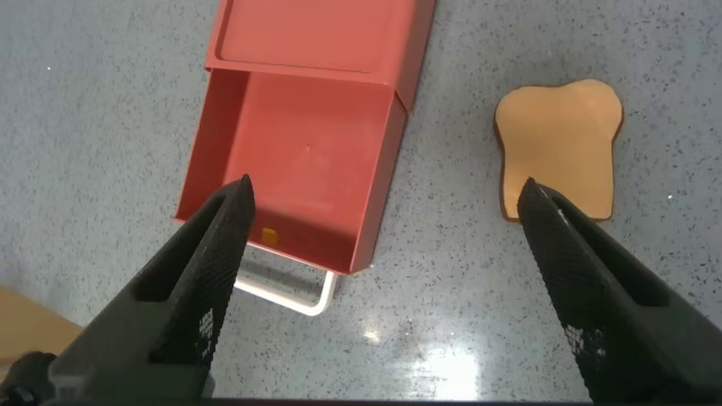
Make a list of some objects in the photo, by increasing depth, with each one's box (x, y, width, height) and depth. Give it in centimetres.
toy bread slice: [495, 80, 128, 140], 29.9 cm
red plastic box: [177, 0, 256, 274], 39.8 cm

